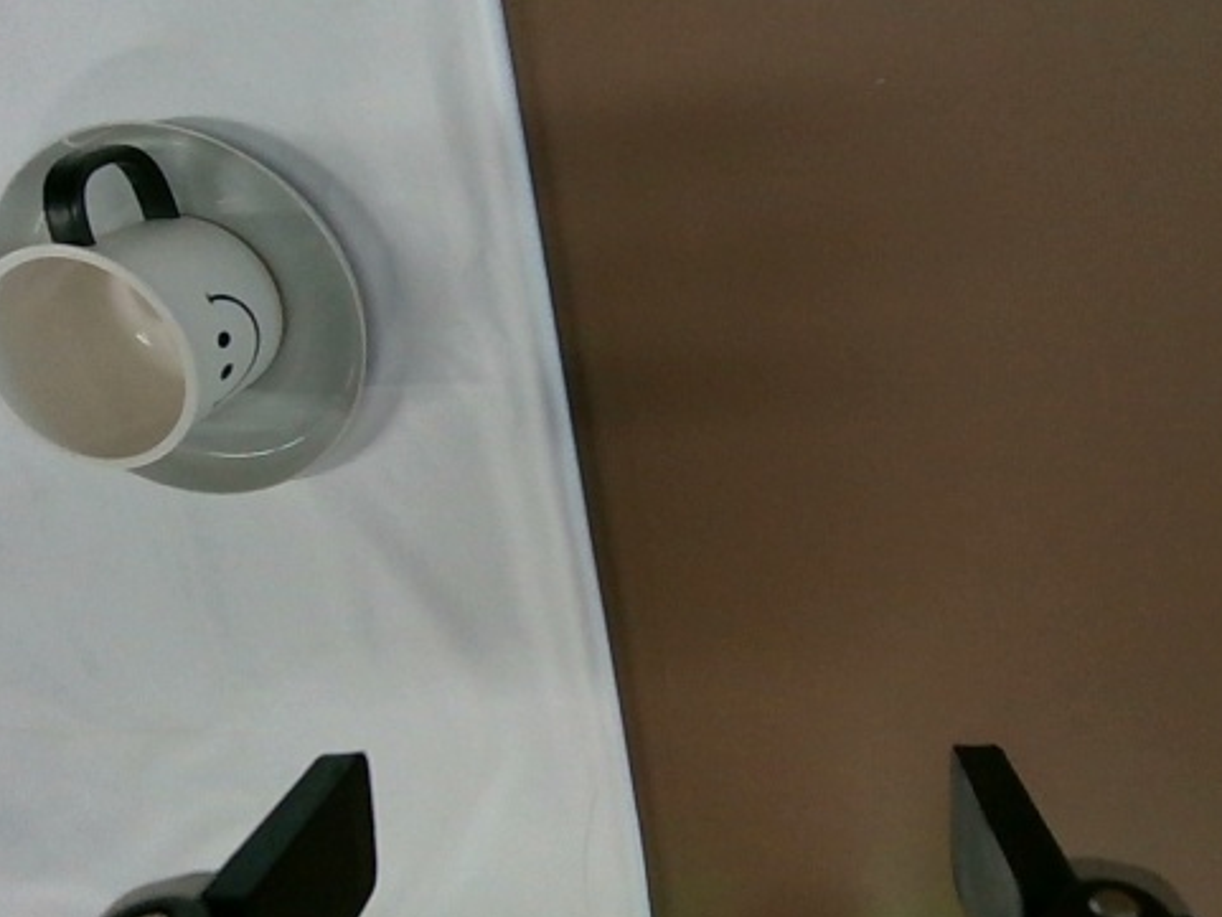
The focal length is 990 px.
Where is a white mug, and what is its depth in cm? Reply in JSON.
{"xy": [120, 339], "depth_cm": 47.8}
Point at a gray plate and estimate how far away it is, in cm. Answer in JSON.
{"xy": [283, 422], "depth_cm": 48.9}
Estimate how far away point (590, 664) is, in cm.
53.6
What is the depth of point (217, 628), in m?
0.556
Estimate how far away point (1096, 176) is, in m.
0.414
